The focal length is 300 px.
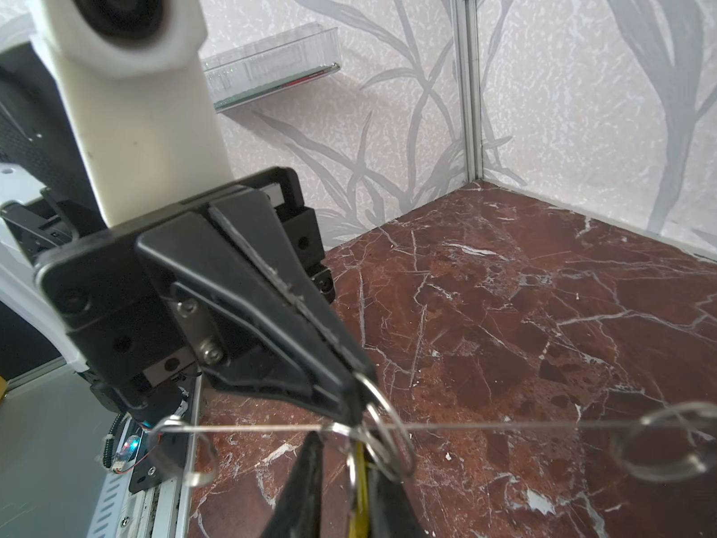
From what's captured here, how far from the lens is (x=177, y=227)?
0.09 meters

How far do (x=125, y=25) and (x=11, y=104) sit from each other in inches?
3.91

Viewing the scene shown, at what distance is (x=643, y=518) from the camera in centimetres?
25.0

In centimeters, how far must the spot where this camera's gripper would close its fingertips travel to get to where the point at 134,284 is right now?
8.1

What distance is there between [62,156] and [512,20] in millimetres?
715

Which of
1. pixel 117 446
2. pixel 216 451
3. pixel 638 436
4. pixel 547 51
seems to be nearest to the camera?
pixel 638 436

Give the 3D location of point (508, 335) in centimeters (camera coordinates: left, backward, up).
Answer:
(-19.4, -40.8, -8.1)

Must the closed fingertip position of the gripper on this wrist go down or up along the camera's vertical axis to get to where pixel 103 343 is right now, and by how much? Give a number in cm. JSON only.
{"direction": "up", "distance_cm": 2.7}

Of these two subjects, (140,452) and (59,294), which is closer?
(59,294)

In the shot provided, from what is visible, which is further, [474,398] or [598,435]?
[474,398]

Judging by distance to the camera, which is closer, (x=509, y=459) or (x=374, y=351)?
(x=509, y=459)

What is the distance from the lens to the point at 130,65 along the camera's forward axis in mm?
78

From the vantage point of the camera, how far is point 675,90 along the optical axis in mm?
421

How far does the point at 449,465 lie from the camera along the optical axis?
1.014ft

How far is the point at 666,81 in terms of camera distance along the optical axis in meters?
0.42

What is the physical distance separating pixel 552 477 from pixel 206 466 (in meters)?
0.38

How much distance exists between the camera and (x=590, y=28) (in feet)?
1.56

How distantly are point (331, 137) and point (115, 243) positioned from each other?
64.4 cm

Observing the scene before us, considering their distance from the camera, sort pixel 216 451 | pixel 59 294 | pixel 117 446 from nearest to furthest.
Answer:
pixel 59 294, pixel 216 451, pixel 117 446

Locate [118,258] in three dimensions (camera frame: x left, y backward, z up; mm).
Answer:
(75, -90, 3)

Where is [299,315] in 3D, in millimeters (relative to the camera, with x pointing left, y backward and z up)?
(15, -76, -11)

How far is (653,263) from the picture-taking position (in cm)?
43.7

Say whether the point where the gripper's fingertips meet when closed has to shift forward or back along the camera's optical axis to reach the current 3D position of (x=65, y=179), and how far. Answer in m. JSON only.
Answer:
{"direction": "forward", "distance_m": 0.043}

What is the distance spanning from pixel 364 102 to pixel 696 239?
0.59 metres

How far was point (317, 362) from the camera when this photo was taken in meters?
0.07

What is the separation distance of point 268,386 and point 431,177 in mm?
783

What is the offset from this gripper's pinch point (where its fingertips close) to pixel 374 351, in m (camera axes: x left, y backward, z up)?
(-0.030, -0.351, -0.061)
